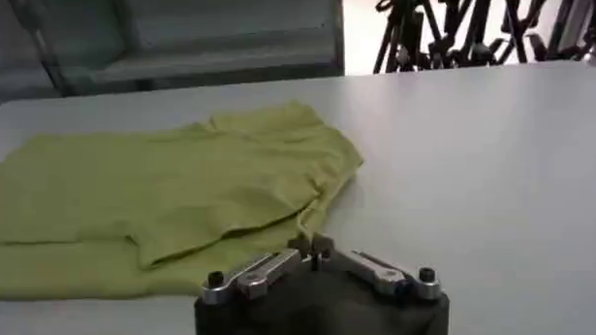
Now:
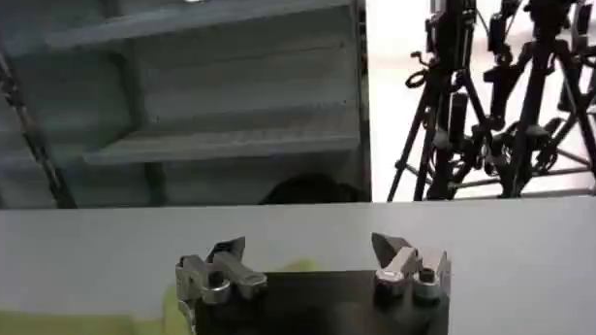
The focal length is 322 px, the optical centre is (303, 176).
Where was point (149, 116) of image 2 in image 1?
[140, 40]
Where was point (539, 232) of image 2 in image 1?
[440, 83]
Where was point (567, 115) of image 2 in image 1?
[508, 36]
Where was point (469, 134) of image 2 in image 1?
[426, 50]
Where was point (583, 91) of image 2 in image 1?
[522, 17]
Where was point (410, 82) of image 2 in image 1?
[380, 5]
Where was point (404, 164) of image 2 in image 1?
hidden
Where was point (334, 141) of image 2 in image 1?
[313, 55]
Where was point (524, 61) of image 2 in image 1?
out of view
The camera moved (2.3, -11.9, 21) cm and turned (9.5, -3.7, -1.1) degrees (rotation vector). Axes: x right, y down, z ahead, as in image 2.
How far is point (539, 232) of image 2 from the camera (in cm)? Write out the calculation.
In image 1: (440, 83)
Lens distortion: small
Corrected for the turn = (440, 83) rotated by (-9.5, 3.7, 1.1) degrees = (462, 140)
Shift in y = 140 - 232 = -92 px
Pixels from centre = 140 - 176 = -36 px
Depth = (focal length · move down - pixels from centre · move ahead) / shift = (322 · (-11.9) - (-36) · 21) / (-92) = (-3831.8 - (-756)) / (-92) = -3075.8 / (-92) = 33.4 cm
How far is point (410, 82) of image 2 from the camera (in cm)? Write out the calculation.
In image 1: (380, 5)
Lens distortion: small
Corrected for the turn = (380, 5) rotated by (-9.5, 3.7, 1.1) degrees = (399, 68)
Shift in y = 68 - 82 = -14 px
Pixels from centre = 68 - 176 = -108 px
Depth = (focal length · move down - pixels from centre · move ahead) / shift = (322 · (-11.9) - (-108) · 21) / (-14) = (-3831.8 - (-2268)) / (-14) = -1563.8 / (-14) = 111.7 cm
